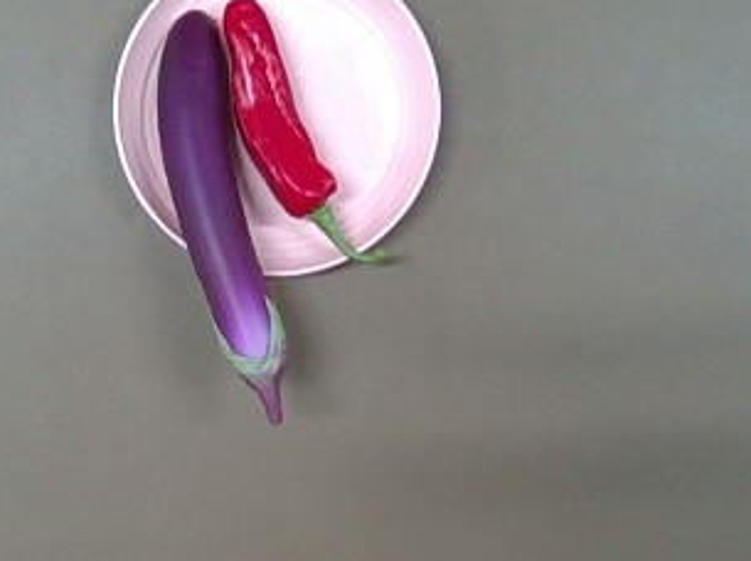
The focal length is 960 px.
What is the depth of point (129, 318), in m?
0.62
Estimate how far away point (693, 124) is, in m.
0.60
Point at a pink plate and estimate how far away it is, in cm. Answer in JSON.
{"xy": [360, 65], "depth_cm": 59.4}
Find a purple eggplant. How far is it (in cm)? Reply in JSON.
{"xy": [193, 77], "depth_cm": 55.0}
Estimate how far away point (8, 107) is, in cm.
60.1
